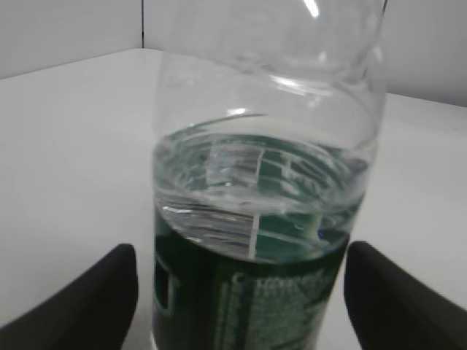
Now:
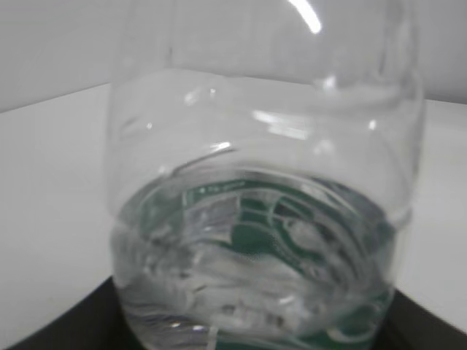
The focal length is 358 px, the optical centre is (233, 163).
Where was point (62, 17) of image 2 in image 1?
out of view
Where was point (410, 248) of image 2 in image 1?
hidden
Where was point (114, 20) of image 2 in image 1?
out of view
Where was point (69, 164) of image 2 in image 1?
[2, 165]
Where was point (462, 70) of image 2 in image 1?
[448, 66]
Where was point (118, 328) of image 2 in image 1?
on the gripper
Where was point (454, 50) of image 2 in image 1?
[441, 45]
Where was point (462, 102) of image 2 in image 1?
[445, 100]
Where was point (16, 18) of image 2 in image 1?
out of view
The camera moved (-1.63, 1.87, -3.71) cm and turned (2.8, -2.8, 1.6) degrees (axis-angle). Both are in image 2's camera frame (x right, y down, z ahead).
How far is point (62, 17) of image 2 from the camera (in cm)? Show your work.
Same point in image 1: out of view, so can't triangulate
Estimated depth ~ 47.6 cm
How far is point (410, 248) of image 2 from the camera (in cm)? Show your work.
Same point in image 1: hidden, so can't triangulate
Estimated depth ~ 23.4 cm
